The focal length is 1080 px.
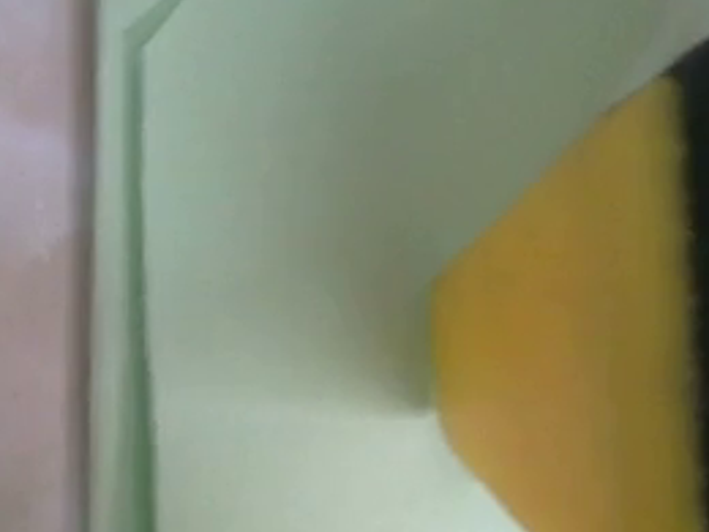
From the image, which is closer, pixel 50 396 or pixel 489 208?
pixel 50 396

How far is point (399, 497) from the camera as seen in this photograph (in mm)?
105

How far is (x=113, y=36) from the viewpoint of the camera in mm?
85

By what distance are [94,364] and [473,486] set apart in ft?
0.150

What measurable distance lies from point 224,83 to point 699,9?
68 millimetres

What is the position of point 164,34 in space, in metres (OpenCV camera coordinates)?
(-0.015, -0.018, 0.088)

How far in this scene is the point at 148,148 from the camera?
0.087 meters

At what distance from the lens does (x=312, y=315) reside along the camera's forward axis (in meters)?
0.098

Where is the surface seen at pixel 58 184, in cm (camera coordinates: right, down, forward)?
(-2.3, -0.6, 8.2)

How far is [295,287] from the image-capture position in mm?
97

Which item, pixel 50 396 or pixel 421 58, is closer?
pixel 50 396

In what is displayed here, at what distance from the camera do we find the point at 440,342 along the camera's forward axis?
10.1 centimetres

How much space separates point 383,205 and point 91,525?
1.60 inches

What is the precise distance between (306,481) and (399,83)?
38mm

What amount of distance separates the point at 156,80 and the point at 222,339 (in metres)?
0.022

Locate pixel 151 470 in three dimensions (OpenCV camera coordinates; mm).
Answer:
(-17, 17, 87)

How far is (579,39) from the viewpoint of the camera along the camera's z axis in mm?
121

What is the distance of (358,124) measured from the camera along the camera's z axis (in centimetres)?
10.2

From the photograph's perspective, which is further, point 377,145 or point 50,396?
point 377,145

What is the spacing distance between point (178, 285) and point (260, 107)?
17 mm

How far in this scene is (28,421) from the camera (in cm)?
8.1
